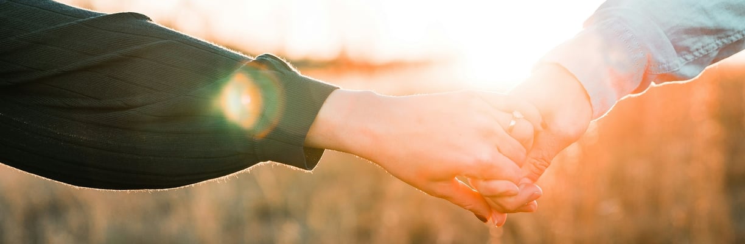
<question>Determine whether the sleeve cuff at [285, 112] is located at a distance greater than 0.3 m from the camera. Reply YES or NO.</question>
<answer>YES.</answer>
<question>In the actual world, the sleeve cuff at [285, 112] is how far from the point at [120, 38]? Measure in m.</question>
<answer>Roughly 0.126 m.</answer>
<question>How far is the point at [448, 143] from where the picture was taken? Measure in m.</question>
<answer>Roughly 0.701 m.</answer>
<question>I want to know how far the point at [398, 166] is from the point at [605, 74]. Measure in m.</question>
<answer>Roughly 0.213 m.</answer>
